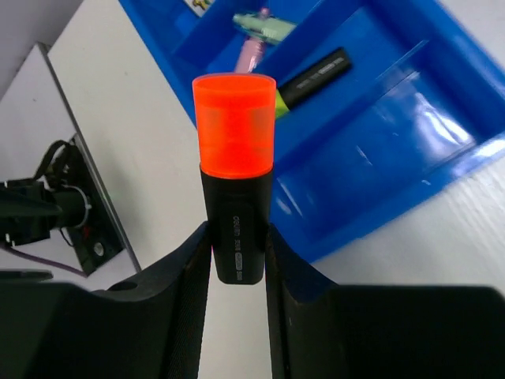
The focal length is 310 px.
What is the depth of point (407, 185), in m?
0.280
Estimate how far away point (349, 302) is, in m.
0.034
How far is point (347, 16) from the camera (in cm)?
29.0
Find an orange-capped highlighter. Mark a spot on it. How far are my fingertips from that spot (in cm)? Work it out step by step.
Where the fingertips would meet: pixel (239, 228), depth ≈ 14.9 cm
Orange-capped highlighter: pixel (233, 103), depth ≈ 9.7 cm
Forward = object depth − fingertip depth = 9.7 − 14.9 = -5.2 cm
Right of the fingertips ≈ 0.0 cm
Down from the fingertips ≈ -4.5 cm
Total distance = √(forward² + right² + down²) = √((-5.2)² + 0.0² + (-4.5)²) = 6.9 cm
